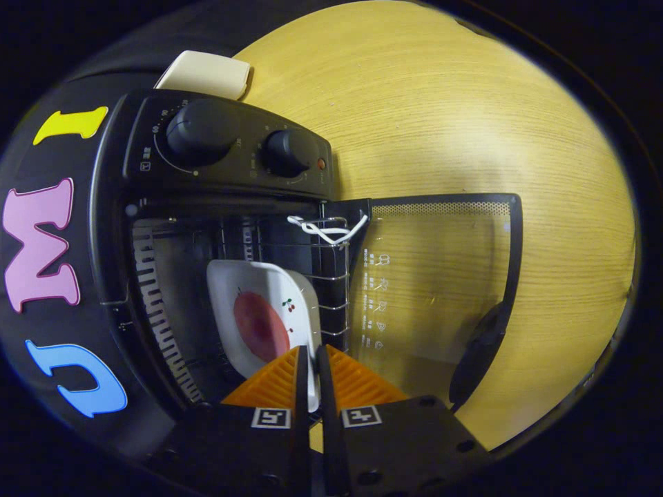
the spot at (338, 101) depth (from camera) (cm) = 16.9
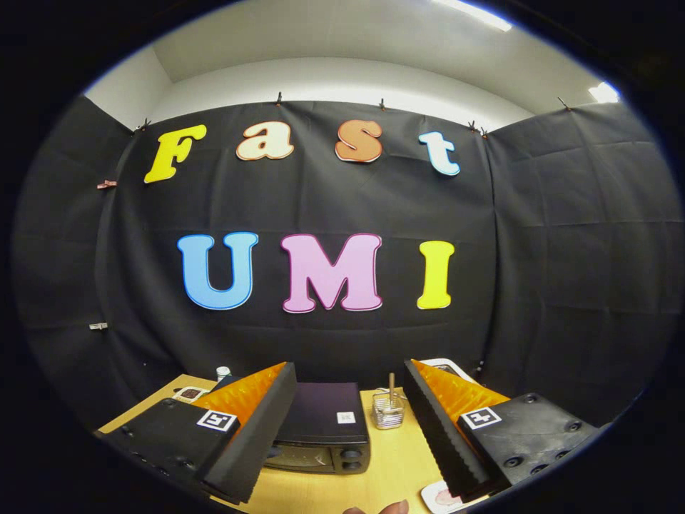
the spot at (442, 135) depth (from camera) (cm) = 93.9
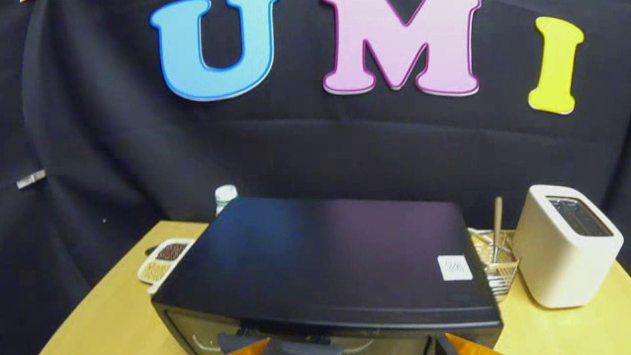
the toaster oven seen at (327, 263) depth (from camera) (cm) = 29.1
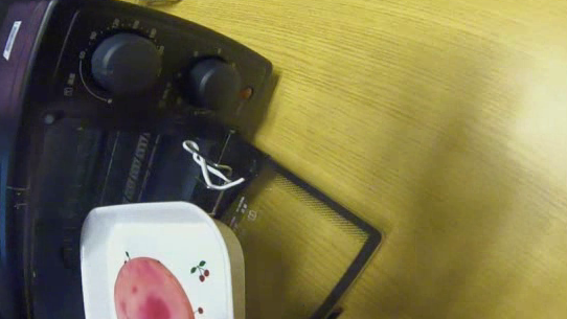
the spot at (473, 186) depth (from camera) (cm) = 16.8
